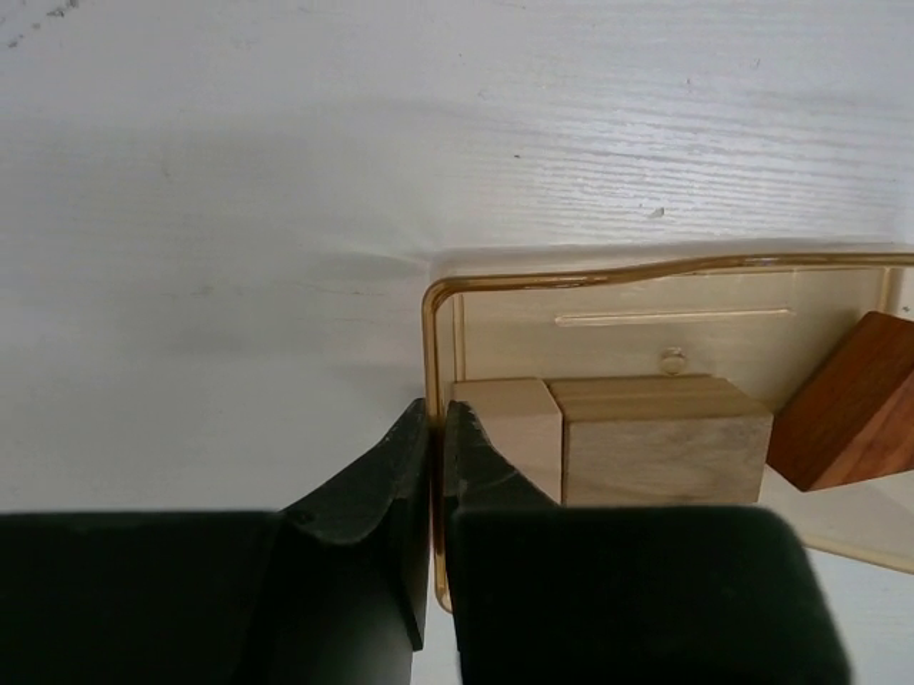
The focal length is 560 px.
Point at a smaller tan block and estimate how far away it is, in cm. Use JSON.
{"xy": [519, 413], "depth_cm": 16.7}
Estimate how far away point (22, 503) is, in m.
0.191
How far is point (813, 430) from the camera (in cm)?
17.0
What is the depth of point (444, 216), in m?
0.169
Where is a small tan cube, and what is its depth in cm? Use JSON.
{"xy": [649, 441], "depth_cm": 15.9}
